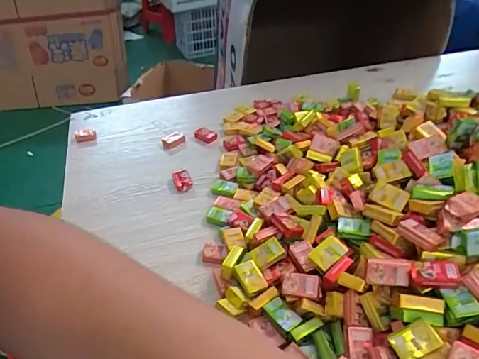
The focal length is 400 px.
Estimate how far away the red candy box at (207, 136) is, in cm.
51.1
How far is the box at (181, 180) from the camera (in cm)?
44.2
